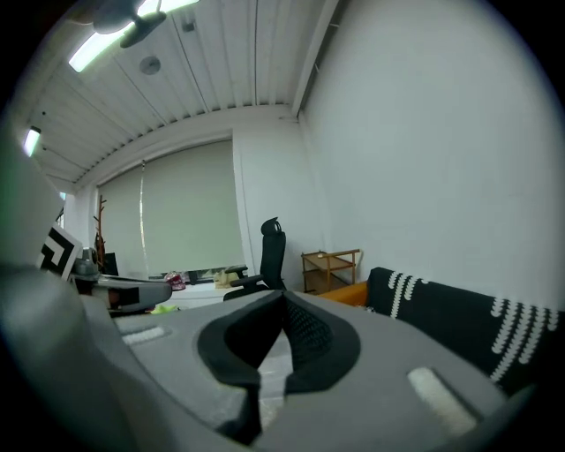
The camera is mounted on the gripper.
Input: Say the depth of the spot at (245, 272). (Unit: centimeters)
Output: 159.4 cm
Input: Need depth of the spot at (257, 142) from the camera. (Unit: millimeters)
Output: 1669 mm
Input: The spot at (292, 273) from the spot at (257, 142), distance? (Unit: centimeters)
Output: 182.6 cm
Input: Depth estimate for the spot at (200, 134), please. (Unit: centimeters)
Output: 161.1 cm
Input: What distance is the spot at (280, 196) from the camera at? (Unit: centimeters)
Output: 165.9 cm
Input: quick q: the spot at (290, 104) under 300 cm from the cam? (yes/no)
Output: Yes
